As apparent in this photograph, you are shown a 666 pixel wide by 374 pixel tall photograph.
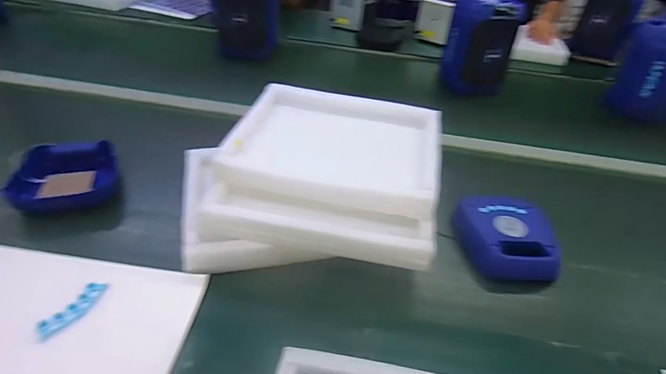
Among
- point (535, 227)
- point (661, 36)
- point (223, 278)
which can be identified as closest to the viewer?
point (223, 278)

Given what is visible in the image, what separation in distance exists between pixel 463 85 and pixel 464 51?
94 mm

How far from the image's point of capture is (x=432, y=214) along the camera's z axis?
629mm

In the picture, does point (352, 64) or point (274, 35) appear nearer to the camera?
point (274, 35)

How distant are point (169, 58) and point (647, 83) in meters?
1.483

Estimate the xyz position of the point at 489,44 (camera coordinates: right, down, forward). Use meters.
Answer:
(0.418, -0.382, 1.116)

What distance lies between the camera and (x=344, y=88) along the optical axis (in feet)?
5.314

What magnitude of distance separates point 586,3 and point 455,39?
0.669 meters

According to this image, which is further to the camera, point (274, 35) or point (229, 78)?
point (229, 78)

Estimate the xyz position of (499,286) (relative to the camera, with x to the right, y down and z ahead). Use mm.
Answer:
(272, 163, 681)

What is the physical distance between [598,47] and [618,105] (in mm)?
403

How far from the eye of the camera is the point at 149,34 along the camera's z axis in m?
1.492

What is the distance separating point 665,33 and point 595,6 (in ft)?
1.469

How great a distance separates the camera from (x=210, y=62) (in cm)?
151.3

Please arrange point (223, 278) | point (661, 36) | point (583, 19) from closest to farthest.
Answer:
1. point (223, 278)
2. point (661, 36)
3. point (583, 19)

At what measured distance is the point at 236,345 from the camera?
21.17 inches

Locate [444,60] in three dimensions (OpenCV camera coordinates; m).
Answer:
(0.324, -0.367, 1.207)

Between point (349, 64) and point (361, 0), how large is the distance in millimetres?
226

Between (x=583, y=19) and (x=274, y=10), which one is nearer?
(x=274, y=10)

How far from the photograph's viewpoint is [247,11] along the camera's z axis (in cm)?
118.2

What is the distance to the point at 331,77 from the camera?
1.597 meters

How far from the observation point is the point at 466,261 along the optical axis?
27.64 inches

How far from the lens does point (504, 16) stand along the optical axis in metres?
1.094
